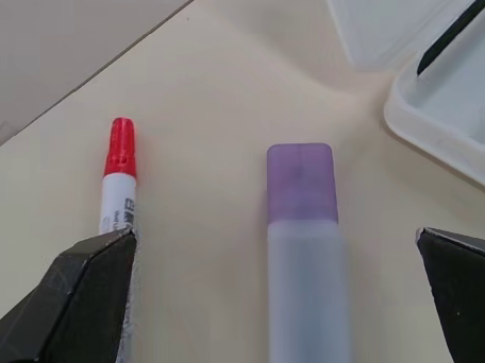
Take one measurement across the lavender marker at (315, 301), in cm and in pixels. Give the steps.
Real size ≈ 2.7 cm
Edge pixels: (268, 303), (348, 301)
Size in pixels = √((348 − 268)² + (303 − 301)²) = 80 px
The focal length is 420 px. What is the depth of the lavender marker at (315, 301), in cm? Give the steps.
Depth = focal length × real size ÷ size in pixels = 420 × 2.7 ÷ 80 = 14.2 cm
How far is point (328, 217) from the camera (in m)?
0.150
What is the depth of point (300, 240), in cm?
14.5
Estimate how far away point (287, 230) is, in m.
0.148
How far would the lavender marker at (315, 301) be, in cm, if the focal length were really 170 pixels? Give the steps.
Depth = focal length × real size ÷ size in pixels = 170 × 2.7 ÷ 80 = 5.7 cm
